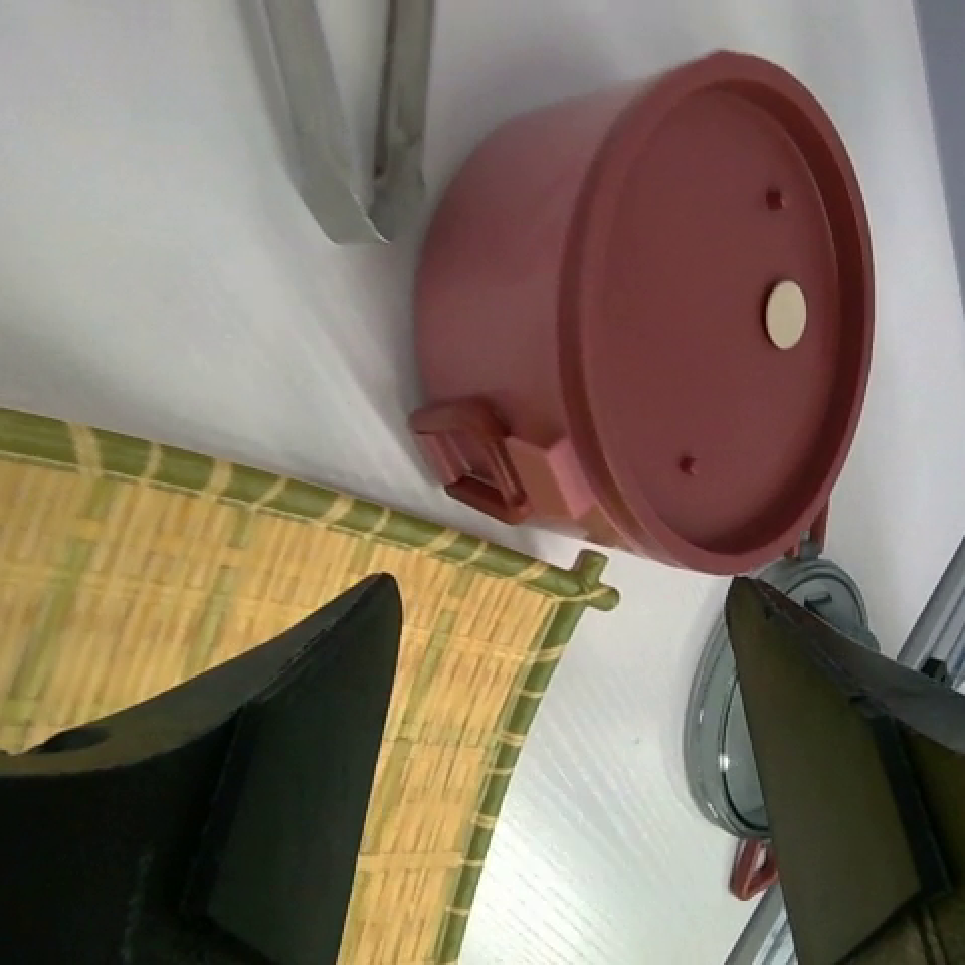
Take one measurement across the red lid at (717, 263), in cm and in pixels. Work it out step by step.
Real span ≈ 13.8 cm
Endpoints: (717, 55), (717, 571)
Span in pixels = 571 − 55 = 516 px
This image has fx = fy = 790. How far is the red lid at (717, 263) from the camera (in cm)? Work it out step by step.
Depth = focal length × real span ÷ span in pixels = 790 × 13.8 ÷ 516 = 21.1 cm
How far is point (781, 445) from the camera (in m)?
0.255
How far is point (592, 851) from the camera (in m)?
0.320
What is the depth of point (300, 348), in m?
0.204
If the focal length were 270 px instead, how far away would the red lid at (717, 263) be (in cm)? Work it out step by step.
Depth = focal length × real span ÷ span in pixels = 270 × 13.8 ÷ 516 = 7.2 cm
